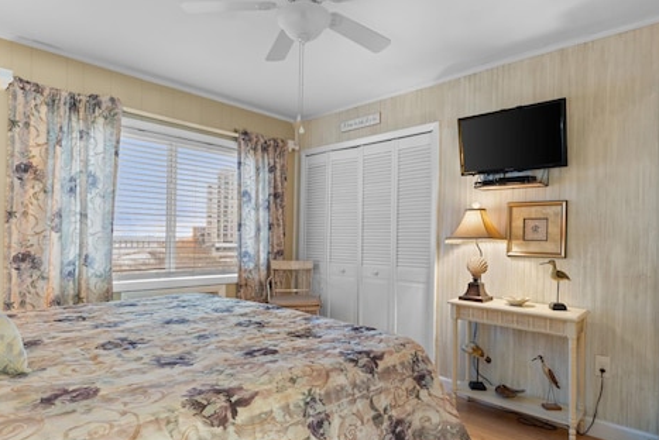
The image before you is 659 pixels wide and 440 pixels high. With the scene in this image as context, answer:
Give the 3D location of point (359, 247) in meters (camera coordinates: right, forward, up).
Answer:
(0.30, 4.15, -0.29)

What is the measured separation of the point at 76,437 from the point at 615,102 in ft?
10.7

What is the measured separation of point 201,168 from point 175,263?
37.5 inches

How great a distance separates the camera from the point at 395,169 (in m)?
3.89

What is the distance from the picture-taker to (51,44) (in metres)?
3.00

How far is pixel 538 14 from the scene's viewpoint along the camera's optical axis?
258 centimetres

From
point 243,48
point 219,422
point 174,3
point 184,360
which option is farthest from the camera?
point 243,48

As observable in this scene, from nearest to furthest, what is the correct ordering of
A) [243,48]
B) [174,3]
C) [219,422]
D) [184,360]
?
[219,422], [184,360], [174,3], [243,48]

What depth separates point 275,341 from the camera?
167 cm

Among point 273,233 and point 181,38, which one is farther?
point 273,233

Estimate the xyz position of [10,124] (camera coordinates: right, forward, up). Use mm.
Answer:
(-2255, 2858, 666)

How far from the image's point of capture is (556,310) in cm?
263

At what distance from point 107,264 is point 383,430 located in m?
2.64

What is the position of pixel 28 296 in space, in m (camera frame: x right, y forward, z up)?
(-2.15, 2.83, -0.55)

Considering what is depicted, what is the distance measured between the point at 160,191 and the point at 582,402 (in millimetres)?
3683

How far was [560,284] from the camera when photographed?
2.81 metres

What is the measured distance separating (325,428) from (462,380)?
234cm

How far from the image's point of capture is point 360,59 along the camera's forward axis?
3.23 metres

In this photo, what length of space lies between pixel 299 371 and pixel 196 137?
10.4 ft

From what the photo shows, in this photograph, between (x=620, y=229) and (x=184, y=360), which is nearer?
(x=184, y=360)

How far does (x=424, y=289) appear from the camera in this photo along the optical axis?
3.59 meters

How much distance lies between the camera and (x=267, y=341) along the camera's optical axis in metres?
1.67
